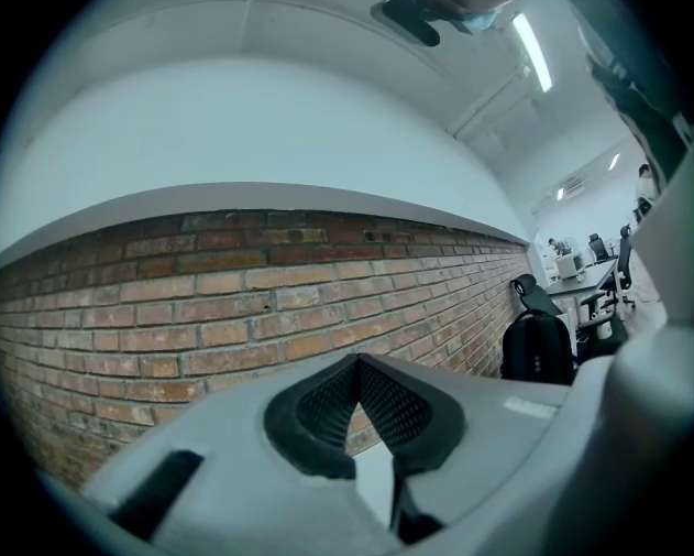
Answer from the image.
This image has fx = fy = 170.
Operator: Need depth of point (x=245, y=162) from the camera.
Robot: 0.296 meters
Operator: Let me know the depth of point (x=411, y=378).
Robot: 0.069 meters
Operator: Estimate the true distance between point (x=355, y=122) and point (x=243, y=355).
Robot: 0.885 meters
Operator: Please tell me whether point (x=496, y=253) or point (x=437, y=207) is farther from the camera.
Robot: point (x=496, y=253)
